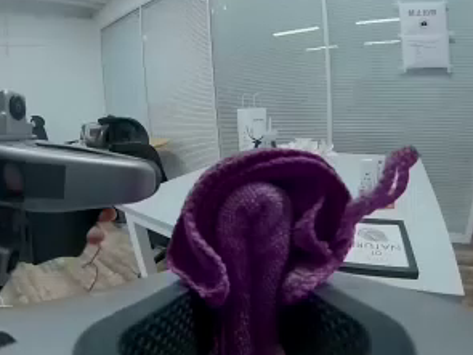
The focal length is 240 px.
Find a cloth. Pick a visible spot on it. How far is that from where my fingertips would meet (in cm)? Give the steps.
Where the fingertips would meet: at (232, 265), depth ≈ 10.7 cm
Cloth: at (266, 224), depth ≈ 8.2 cm
Ahead = object depth − fingertip depth = 8.2 − 10.7 = -2.5 cm
Right of the fingertips ≈ 1.4 cm
Down from the fingertips ≈ -2.8 cm
Straight-line distance = √(ahead² + right² + down²) = √((-2.5)² + 1.4² + (-2.8)²) = 4.0 cm
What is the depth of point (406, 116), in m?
1.56
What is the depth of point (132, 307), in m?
0.06
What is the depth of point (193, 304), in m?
0.08
